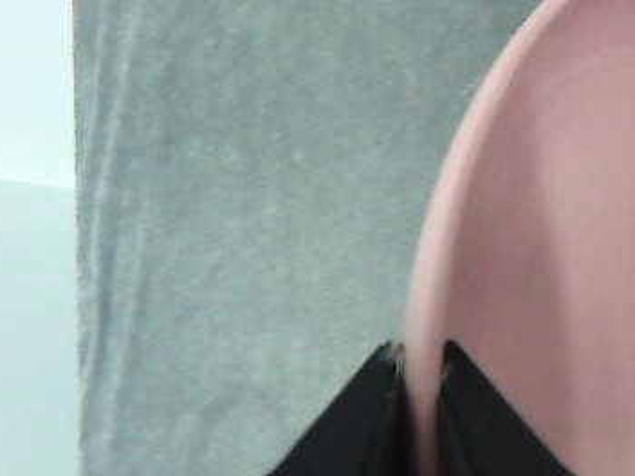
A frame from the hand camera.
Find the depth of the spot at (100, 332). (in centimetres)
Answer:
62.0 centimetres
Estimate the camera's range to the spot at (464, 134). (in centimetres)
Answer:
14.7 centimetres
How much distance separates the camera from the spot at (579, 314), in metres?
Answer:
0.178 metres
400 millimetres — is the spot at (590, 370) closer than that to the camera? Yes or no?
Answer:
yes
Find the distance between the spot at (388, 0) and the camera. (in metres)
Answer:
0.425 metres
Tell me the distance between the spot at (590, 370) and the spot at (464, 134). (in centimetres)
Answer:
6.6 centimetres
